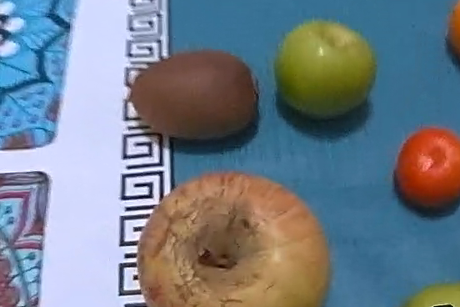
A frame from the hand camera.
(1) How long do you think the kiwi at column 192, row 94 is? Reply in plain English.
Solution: 0.064 m, roughly.
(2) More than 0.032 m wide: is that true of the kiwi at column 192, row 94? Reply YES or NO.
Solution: YES
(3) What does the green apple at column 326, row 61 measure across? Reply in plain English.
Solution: Approximately 0.050 m.
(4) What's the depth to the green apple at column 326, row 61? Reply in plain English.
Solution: 0.241 m from the camera.
